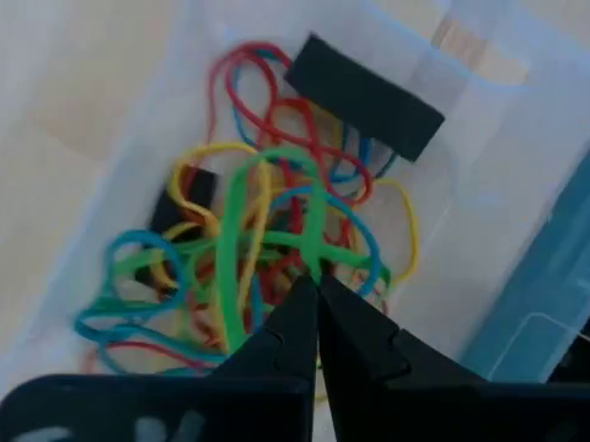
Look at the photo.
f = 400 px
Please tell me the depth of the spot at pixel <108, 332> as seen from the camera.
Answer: 6.5 inches
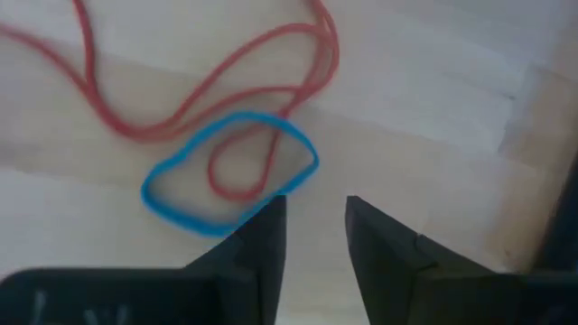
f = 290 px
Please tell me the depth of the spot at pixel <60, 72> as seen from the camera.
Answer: 4.0 inches
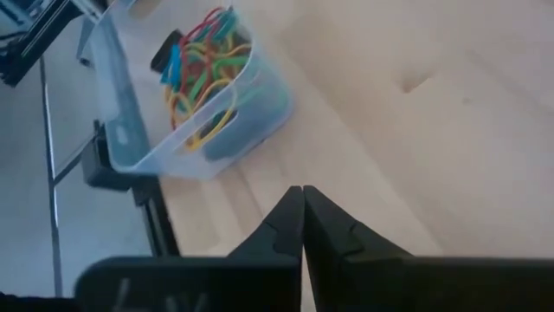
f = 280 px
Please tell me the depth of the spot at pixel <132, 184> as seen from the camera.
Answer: 11.3 inches
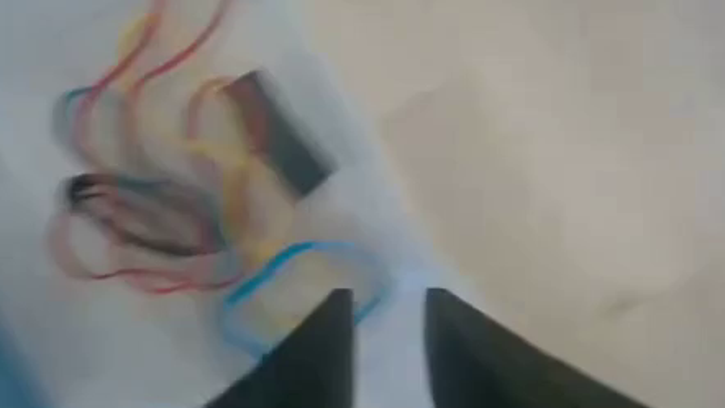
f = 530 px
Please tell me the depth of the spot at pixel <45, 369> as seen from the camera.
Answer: 8.5 inches
